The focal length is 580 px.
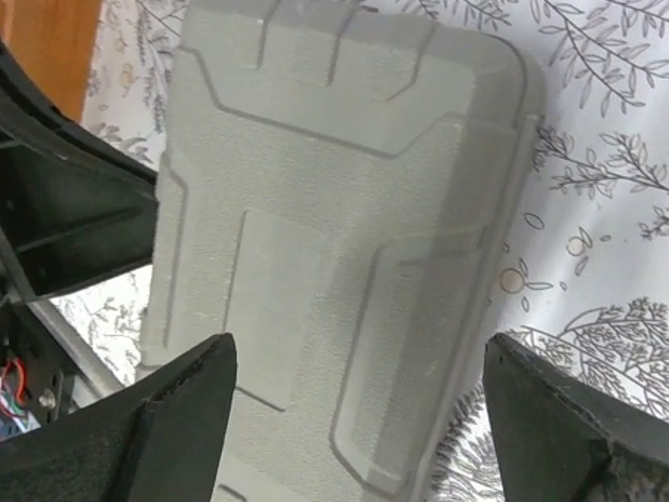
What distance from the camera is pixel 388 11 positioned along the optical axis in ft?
0.740

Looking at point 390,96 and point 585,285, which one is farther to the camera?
point 585,285

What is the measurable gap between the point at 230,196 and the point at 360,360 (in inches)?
2.82

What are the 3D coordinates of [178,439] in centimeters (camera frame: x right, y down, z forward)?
(-2.8, 3.4, 10.5)

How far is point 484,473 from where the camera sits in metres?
0.215

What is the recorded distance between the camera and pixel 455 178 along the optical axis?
0.161m

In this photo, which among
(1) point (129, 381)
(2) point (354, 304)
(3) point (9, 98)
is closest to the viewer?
(2) point (354, 304)

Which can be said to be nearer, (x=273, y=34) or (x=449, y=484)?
(x=273, y=34)

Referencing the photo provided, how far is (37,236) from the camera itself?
0.760ft

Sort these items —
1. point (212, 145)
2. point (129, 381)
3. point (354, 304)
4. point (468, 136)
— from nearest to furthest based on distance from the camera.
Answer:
point (468, 136) → point (354, 304) → point (212, 145) → point (129, 381)

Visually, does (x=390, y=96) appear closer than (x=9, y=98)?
Yes

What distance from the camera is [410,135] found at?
16.3 centimetres

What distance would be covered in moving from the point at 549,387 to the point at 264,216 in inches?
4.66

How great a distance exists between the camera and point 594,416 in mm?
86

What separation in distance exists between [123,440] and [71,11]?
1.090ft

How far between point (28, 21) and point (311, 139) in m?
0.241

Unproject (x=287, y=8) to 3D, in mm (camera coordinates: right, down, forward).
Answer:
(-14, -75, 182)

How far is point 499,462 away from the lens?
13.0cm

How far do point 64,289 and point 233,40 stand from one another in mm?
124

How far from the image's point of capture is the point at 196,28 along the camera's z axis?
0.194 m

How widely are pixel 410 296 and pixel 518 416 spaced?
6.3 centimetres

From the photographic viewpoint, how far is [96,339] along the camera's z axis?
0.398 metres

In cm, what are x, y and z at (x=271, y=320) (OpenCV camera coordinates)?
(-2.1, 2.4, 20.0)
